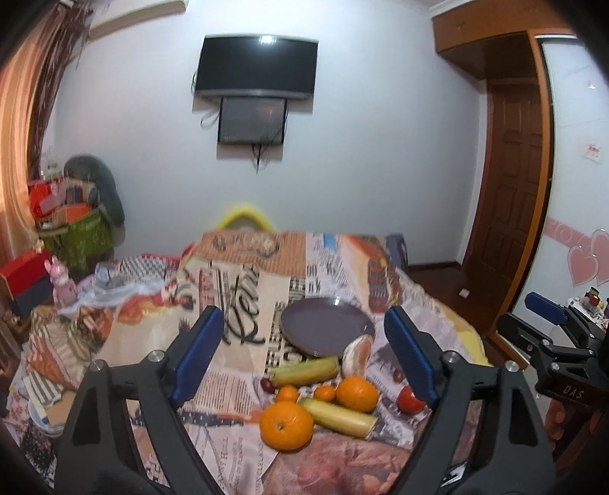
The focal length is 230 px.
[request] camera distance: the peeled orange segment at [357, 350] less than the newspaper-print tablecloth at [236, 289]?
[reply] Yes.
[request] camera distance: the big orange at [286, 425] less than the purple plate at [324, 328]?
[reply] Yes.
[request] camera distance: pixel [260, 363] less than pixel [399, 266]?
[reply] Yes.
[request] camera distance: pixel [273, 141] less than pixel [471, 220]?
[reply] Yes.
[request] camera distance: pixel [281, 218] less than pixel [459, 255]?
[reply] Yes.
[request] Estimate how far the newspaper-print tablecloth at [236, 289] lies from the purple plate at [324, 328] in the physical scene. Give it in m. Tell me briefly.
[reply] Straight line: 0.2 metres.
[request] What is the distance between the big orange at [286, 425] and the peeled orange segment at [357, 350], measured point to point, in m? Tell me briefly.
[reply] My estimate is 0.2 metres.
